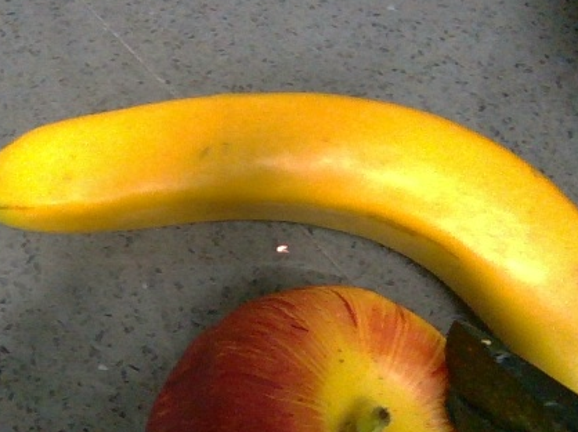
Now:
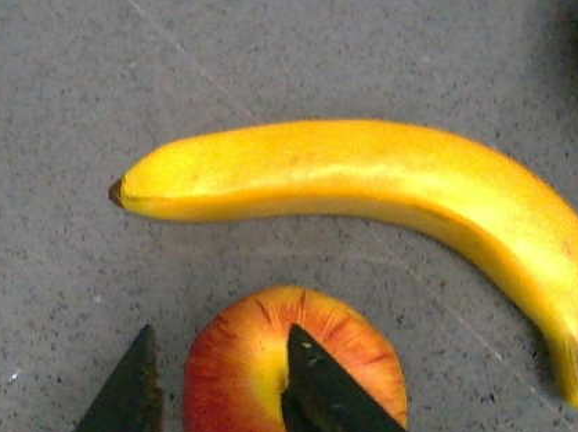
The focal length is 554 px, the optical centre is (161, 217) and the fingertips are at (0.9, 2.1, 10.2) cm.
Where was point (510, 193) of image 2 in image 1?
[501, 199]
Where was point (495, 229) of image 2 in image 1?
[481, 248]
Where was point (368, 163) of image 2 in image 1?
[307, 156]
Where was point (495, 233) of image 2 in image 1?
[481, 254]
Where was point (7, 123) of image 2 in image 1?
out of view
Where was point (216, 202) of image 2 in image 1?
[101, 209]
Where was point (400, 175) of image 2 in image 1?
[351, 173]
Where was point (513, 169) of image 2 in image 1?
[504, 162]
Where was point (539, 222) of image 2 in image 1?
[541, 241]
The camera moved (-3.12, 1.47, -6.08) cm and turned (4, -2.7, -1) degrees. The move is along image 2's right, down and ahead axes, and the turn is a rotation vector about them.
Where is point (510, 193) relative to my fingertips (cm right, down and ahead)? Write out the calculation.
Match in image 1: (501, 199)
Lens distortion: small
Corrected for the turn = (501, 199) rotated by (-4, 2.7, 1) degrees = (538, 244)
Disparity in y = 244 - 193 = 51 px
Pixels from centre = 244 - 217 = 27 px
Depth = (focal length * move down - pixels from centre * move ahead) / disparity = (554 * 1.47 - 27 * (-6.08)) / 51 = (814.38 - (-164.16)) / 51 = 978.54 / 51 = 19.2 cm
Right of the camera ~ 12.3 cm
Down from the camera ~ -0.8 cm
From the fingertips = (right, down, depth) - fingertips = (12.3, -0.8, 19.2) - (0.9, 2.1, 10.2) = (11.4, -2.9, 9.0) cm
If I closed now, would that point be between the fingertips? no
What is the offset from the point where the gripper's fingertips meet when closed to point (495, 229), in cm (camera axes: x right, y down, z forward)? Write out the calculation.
Match in image 1: (481, 248)
Lens distortion: small
Corrected for the turn = (481, 248) rotated by (-4, 2.7, 1) degrees = (518, 295)
Disparity in y = 295 - 229 = 66 px
Pixels from centre = 295 - 217 = 78 px
Depth = (focal length * move down - pixels from centre * move ahead) / disparity = (554 * 1.47 - 78 * (-6.08)) / 66 = (814.38 - (-474.24)) / 66 = 1288.62 / 66 = 19.5 cm
Right of the camera ~ 11.9 cm
Down from the camera ~ 0.5 cm
From the fingertips = (right, down, depth) - fingertips = (11.9, 0.5, 19.5) - (0.9, 2.1, 10.2) = (11.0, -1.6, 9.3) cm
If I closed now, would that point be between the fingertips? no
